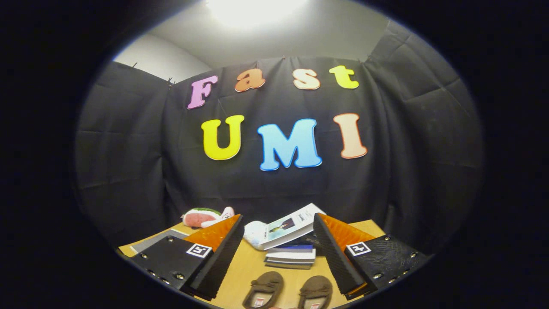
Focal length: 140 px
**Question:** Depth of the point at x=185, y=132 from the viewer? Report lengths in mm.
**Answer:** 937 mm

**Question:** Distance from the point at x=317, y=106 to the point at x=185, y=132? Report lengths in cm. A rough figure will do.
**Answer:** 100 cm

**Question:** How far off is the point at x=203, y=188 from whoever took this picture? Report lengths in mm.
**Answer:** 871 mm

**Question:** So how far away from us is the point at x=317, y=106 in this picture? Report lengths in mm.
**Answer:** 792 mm

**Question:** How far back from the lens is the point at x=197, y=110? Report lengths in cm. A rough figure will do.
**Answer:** 95 cm

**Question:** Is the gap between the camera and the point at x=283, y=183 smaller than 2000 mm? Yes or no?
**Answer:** Yes

